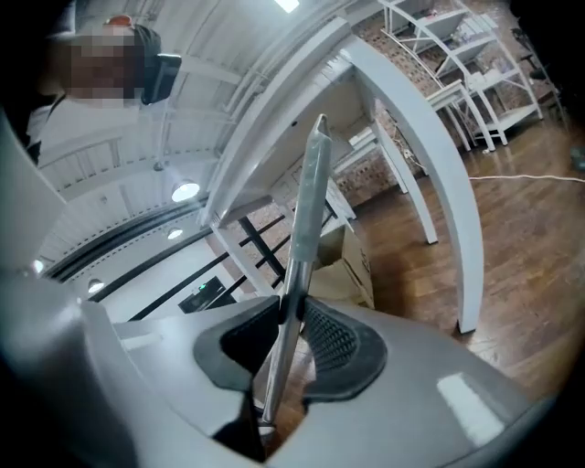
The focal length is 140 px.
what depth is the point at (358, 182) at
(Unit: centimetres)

176.4 cm

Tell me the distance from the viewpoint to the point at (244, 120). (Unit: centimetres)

23.9 cm

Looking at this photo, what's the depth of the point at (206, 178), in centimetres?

347.0 cm

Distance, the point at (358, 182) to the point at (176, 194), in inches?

108.3 in

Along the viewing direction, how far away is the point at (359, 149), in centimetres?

100.0 cm

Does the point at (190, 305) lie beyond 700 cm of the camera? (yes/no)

no

